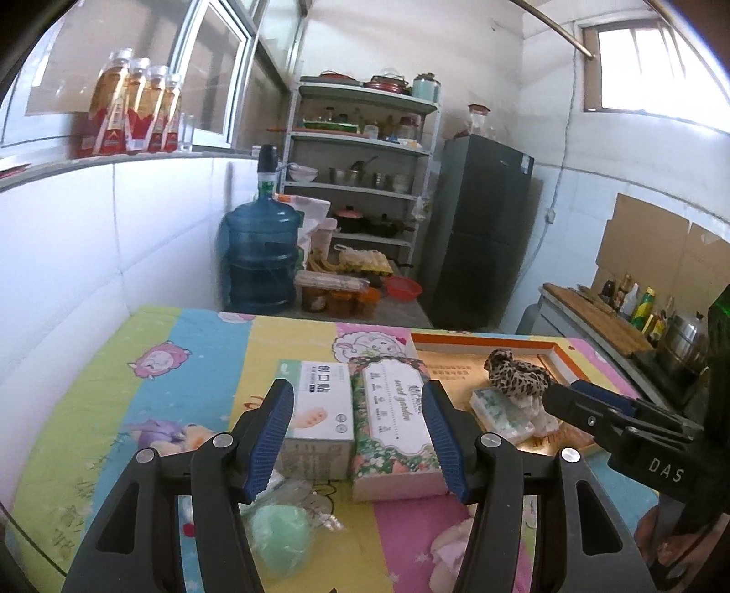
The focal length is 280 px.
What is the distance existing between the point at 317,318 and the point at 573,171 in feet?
6.371

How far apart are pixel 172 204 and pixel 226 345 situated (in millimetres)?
398

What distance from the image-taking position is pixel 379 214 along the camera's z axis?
217.0cm

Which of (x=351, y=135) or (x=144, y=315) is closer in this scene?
(x=144, y=315)

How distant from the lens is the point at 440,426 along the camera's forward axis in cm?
9.1

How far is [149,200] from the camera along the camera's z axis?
1.313 feet

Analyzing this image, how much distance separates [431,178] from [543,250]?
104.6cm

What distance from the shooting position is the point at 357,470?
17.9 centimetres

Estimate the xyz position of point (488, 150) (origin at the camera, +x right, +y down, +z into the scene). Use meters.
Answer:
(0.853, -1.077, 1.508)

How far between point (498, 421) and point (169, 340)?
435 mm

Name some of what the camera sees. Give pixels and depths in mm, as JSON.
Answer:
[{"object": "green ball", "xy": [281, 534], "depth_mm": 135}]

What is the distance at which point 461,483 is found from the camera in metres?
0.066

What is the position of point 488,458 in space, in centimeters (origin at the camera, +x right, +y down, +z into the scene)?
(3.8, 4.3, 6.9)

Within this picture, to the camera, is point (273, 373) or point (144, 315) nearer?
point (273, 373)

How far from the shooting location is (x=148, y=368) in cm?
28.0

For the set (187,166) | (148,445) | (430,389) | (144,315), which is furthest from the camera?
(187,166)

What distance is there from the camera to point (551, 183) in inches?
62.30

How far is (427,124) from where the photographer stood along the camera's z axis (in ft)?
6.044
